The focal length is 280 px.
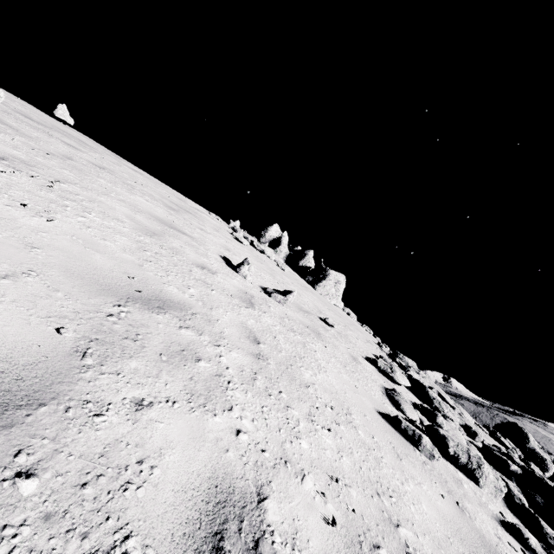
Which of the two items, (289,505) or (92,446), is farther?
(289,505)

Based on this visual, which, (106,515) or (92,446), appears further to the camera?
(92,446)

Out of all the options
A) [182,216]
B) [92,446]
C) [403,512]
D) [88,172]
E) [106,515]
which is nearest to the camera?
[106,515]

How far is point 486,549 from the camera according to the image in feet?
8.75

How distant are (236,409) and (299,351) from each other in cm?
241

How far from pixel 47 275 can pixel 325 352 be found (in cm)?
456

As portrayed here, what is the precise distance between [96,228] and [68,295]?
1.88 meters

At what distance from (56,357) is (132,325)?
2.33 ft

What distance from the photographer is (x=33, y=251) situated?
2.29m

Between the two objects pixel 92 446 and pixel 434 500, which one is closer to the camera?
pixel 92 446

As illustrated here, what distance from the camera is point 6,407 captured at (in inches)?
46.4

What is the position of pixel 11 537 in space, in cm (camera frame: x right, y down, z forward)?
(-83, 82, 87)

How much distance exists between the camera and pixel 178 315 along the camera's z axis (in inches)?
115

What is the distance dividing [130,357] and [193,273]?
2677mm

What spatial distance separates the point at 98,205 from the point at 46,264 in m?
2.70

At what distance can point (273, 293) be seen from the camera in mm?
6727

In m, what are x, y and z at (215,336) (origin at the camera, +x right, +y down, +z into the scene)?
(-0.68, 0.65, 3.04)

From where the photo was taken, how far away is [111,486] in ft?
3.80

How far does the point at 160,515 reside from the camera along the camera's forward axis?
3.87ft

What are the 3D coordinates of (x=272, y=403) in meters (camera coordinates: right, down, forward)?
(-0.04, 1.17, 2.56)

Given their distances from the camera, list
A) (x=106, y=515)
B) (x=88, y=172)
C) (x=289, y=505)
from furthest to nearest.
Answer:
1. (x=88, y=172)
2. (x=289, y=505)
3. (x=106, y=515)

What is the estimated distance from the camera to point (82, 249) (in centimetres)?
286

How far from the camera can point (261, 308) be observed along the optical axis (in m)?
5.33
